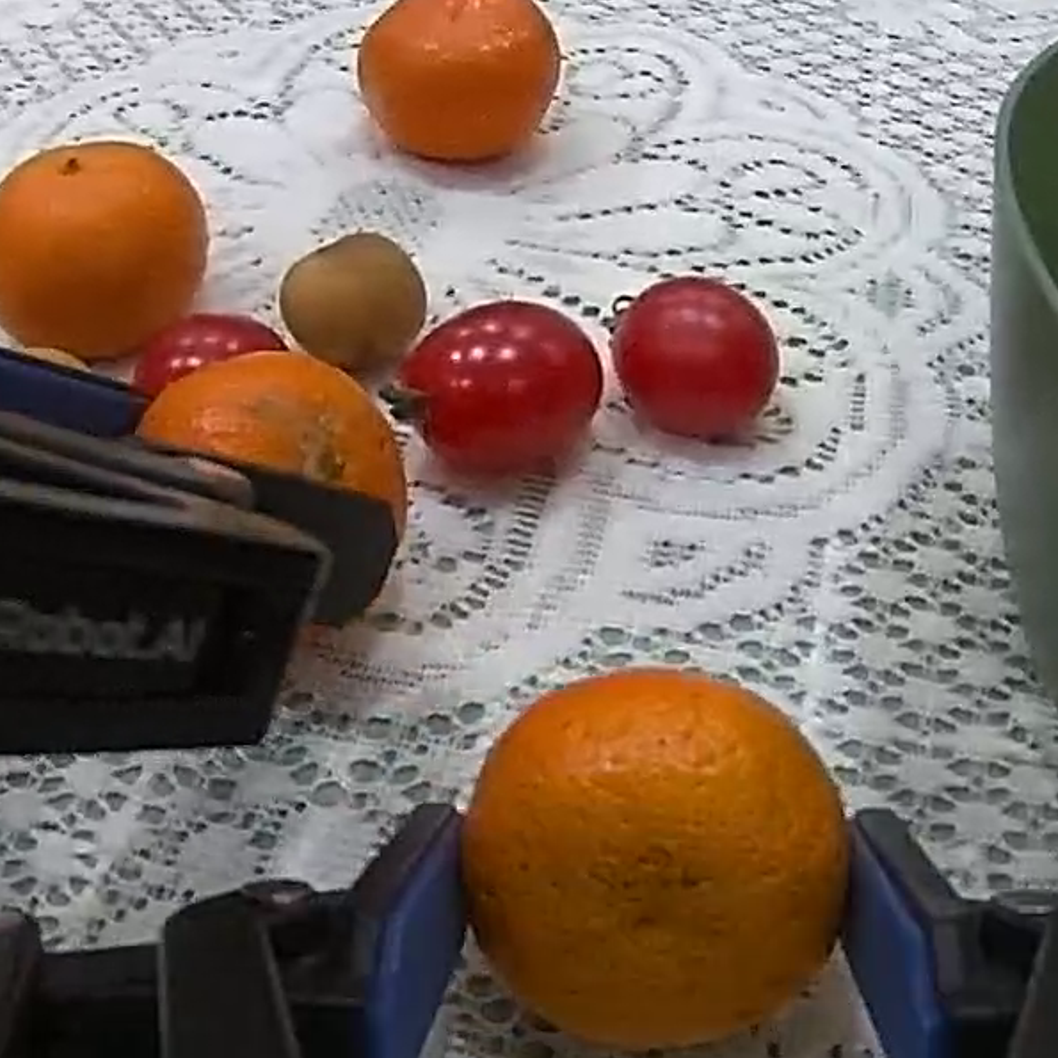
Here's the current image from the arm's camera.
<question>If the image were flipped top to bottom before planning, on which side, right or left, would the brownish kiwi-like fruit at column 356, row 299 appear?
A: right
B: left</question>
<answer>B</answer>
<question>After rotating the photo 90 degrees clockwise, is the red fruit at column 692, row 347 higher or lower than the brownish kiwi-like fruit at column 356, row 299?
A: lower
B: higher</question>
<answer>A</answer>
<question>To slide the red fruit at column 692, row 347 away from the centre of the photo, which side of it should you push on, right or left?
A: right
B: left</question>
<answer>B</answer>
